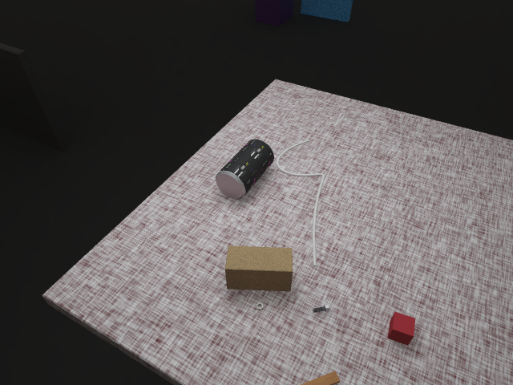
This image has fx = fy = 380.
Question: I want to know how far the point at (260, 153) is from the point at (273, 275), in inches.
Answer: 10 inches.

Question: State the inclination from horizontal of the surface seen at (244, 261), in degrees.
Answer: 0°.

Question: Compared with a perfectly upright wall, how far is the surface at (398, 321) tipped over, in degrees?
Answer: 89°.

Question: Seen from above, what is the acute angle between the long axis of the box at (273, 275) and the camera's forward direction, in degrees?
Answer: 88°.

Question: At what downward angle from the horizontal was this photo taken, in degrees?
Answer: 44°.

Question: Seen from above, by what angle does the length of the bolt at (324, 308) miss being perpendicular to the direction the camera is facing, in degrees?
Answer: 12°.

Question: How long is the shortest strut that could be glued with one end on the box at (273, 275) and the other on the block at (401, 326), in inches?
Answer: 6 inches.

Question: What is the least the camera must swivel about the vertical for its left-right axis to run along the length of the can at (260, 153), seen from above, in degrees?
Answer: 60°.

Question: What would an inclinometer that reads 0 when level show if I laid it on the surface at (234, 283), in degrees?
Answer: 90°.

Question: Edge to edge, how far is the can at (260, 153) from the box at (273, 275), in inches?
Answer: 6 inches.

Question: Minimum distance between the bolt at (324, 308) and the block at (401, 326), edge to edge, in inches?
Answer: 3 inches.

